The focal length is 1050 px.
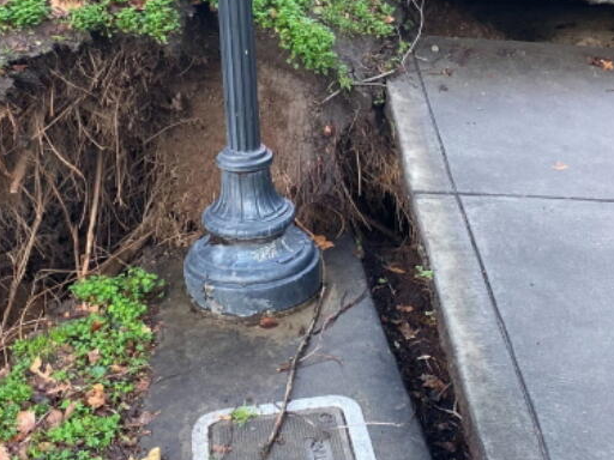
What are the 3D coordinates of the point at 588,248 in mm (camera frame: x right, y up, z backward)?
(1042, -65, -3903)

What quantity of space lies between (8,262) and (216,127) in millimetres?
1280

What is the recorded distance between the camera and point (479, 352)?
3313 millimetres

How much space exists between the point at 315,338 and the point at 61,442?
103cm

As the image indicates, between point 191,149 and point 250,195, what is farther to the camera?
point 191,149

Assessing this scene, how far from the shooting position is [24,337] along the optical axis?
14.8ft

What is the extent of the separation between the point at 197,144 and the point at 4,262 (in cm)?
118

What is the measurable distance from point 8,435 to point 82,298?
0.87m

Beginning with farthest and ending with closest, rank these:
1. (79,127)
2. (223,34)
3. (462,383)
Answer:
(79,127), (223,34), (462,383)

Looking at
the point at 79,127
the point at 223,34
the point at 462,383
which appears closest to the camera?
the point at 462,383

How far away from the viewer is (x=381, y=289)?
4.81 metres

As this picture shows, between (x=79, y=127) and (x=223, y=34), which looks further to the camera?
(x=79, y=127)

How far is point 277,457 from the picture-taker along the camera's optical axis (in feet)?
11.4

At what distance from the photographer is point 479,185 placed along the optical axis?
4345mm

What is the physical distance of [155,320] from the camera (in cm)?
432

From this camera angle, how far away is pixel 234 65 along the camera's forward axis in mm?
3922

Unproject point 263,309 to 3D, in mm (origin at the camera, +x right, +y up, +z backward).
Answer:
(-171, -306, -4189)

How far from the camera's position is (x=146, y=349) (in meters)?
4.11

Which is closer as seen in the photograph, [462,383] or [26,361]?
[462,383]

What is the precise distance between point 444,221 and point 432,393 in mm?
657

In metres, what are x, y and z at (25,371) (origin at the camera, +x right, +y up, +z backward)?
(-1.06, -0.53, -4.06)

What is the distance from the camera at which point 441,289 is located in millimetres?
3618

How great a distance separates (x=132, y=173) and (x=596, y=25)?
3012 millimetres
